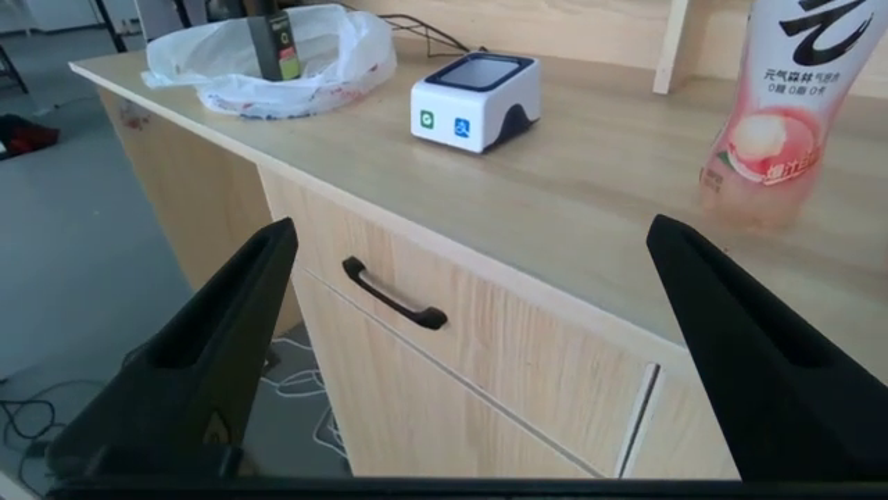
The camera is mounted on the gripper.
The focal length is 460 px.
Operator: Can I get the width of the scanner? A rough figure will do. Reply in plain English.
Robot: The span of the scanner from edge to edge is 136 mm.
Operator: Tell me the distance from the viewpoint to the scanner. A rough figure will do. Reply in plain English.
Robot: By my estimate, the scanner is 418 mm from the camera.
